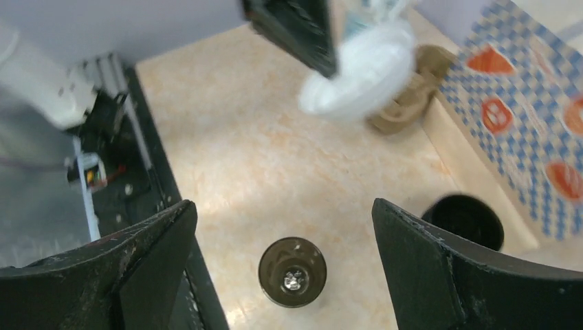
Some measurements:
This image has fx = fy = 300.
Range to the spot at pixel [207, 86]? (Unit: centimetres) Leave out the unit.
64.9
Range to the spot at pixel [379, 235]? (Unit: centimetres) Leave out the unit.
13.9
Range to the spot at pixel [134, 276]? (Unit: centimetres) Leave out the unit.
8.9
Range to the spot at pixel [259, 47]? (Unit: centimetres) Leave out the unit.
70.9
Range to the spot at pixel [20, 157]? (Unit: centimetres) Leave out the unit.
55.9
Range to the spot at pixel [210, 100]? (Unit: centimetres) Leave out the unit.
63.1
